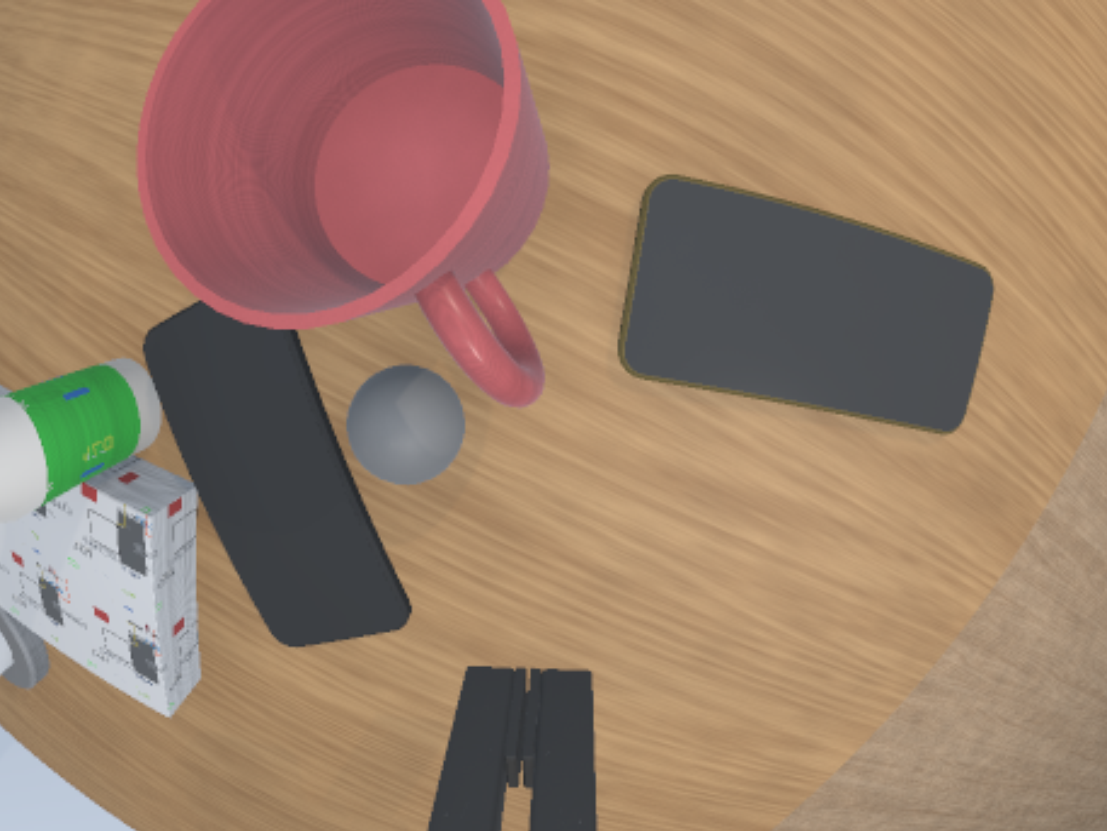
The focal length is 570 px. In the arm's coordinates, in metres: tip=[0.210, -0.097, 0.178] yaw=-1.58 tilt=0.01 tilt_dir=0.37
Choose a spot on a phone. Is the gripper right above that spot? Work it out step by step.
Phone: pixel (274, 478)
Spot straight below the gripper: (548, 517)
Error right in the picture ≈ -0.108 m
Error up in the picture ≈ 0.016 m
Picture right, in the arm's axes = (cos(yaw), sin(yaw)) = (cos(-1.58), sin(-1.58)) = (-0.009, -1.000)
Picture up, in the arm's axes = (-sin(yaw), cos(yaw)) = (1.000, -0.009)
Move = error right × picture right + error up × picture up = -0.108 × (-0.009, -1.000) + 0.016 × (1.000, -0.009) = (0.017, 0.108) m
Target = tip + move = (0.210, -0.097) + (0.017, 0.108) = (0.227, 0.011) m
Length of the move = √(0.017² + 0.108²) = 0.109 m
Lined up (within 0.02 m)? 0.109 ≥ 0.02, so no
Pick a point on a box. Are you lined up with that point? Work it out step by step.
Box: pixel (100, 570)
Spot straight below the gripper: (548, 517)
Error right in the picture ≈ -0.201 m
Error up in the picture ≈ -0.022 m
Picture right, in the arm's axes = (cos(yaw), sin(yaw)) = (cos(-1.58), sin(-1.58)) = (-0.009, -1.000)
Picture up, in the arm's axes = (-sin(yaw), cos(yaw)) = (1.000, -0.009)
Move = error right × picture right + error up × picture up = -0.201 × (-0.009, -1.000) + (-0.022) × (1.000, -0.009) = (-0.020, 0.201) m
Target = tip + move = (0.210, -0.097) + (-0.020, 0.201) = (0.190, 0.104) m
Length of the move = √((-0.020)² + 0.201²) = 0.202 m
Lined up (within 0.02 m)? 0.202 ≥ 0.02, so no
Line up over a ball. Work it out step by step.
Ball: pixel (405, 425)
Spot straight below the gripper: (548, 517)
Error right in the picture ≈ -0.041 m
Error up in the picture ≈ 0.047 m
Picture right, in the arm's axes = (cos(yaw), sin(yaw)) = (cos(-1.58), sin(-1.58)) = (-0.009, -1.000)
Picture up, in the arm's axes = (-sin(yaw), cos(yaw)) = (1.000, -0.009)
Move = error right × picture right + error up × picture up = -0.041 × (-0.009, -1.000) + 0.047 × (1.000, -0.009) = (0.047, 0.041) m
Target = tip + move = (0.210, -0.097) + (0.047, 0.041) = (0.257, -0.056) m
Length of the move = √(0.047² + 0.041²) = 0.062 m
Already lined up (within 0.02 m)? 0.062 ≥ 0.02, so no
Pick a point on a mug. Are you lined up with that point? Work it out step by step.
Mug: pixel (350, 168)
Spot straight below the gripper: (548, 517)
Error right in the picture ≈ -0.070 m
Error up in the picture ≈ 0.130 m
Picture right, in the arm's axes = (cos(yaw), sin(yaw)) = (cos(-1.58), sin(-1.58)) = (-0.009, -1.000)
Picture up, in the arm's axes = (-sin(yaw), cos(yaw)) = (1.000, -0.009)
Move = error right × picture right + error up × picture up = -0.070 × (-0.009, -1.000) + 0.130 × (1.000, -0.009) = (0.131, 0.069) m
Target = tip + move = (0.210, -0.097) + (0.131, 0.069) = (0.341, -0.028) m
Length of the move = √(0.131² + 0.069²) = 0.148 m
Lined up (within 0.02 m)? 0.148 ≥ 0.02, so no
